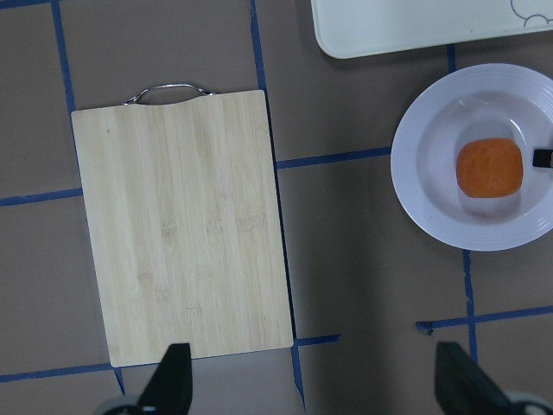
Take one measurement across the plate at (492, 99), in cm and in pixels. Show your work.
Actual span ~ 22.3 cm
Opposite edges: (471, 67), (471, 249)
Span in pixels = 249 - 67 = 182 px
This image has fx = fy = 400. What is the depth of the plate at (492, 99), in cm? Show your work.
Distance from the camera = focal length * actual span / span in pixels = 400 * 22.3 / 182 = 49.0 cm
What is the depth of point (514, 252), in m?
0.530
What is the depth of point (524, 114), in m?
0.492
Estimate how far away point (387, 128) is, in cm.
51.4
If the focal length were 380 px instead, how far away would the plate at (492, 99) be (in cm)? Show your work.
Distance from the camera = focal length * actual span / span in pixels = 380 * 22.3 / 182 = 46.6 cm
